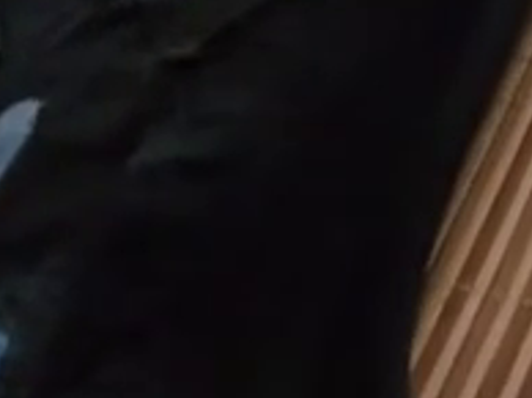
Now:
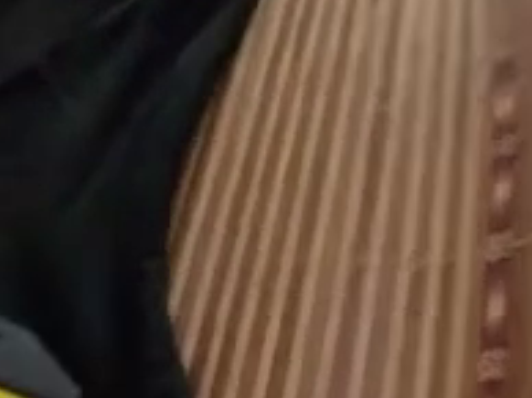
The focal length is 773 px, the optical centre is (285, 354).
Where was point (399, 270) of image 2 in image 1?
out of view
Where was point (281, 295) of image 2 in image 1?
out of view
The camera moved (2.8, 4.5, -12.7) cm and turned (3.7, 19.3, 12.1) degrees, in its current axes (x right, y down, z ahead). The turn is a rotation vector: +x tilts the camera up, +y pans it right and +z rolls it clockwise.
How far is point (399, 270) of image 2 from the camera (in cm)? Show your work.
Match in image 1: out of view, so can't triangulate
Estimated depth ≈ 41.8 cm
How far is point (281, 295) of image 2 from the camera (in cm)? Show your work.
Match in image 1: out of view, so can't triangulate
Estimated depth ≈ 43.8 cm
